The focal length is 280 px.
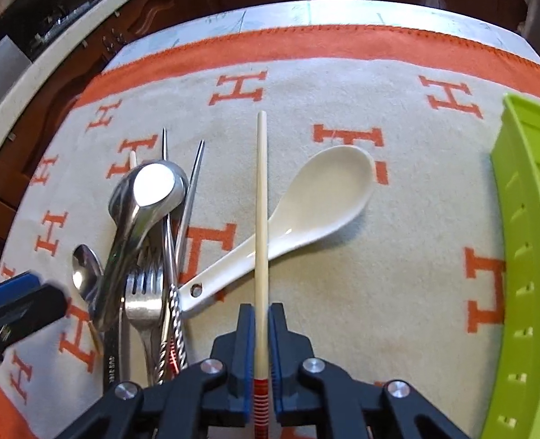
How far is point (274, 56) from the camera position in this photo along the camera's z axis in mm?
228

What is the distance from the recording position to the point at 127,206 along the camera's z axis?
0.146 metres

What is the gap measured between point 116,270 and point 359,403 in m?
0.136

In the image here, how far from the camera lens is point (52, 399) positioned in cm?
13.1

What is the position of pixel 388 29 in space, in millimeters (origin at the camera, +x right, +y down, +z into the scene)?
(126, -202, 220)

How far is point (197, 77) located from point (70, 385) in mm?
290

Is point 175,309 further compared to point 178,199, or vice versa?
point 178,199

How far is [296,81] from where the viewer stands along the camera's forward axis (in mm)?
203

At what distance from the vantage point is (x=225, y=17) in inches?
12.45

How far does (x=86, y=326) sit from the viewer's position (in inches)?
5.97

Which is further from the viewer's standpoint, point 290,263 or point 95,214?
point 95,214

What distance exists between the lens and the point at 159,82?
0.849ft

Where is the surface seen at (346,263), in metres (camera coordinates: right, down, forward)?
(0.039, 0.022, 0.134)

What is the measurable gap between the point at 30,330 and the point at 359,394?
0.462 feet

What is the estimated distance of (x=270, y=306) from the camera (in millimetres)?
114

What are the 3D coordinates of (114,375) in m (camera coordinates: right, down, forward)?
(-0.089, 0.088, 0.121)

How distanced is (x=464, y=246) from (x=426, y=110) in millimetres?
102

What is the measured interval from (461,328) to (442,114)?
0.470ft

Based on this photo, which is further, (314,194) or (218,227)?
(218,227)

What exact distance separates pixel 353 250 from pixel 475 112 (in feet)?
0.500

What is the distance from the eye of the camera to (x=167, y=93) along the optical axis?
0.242 metres
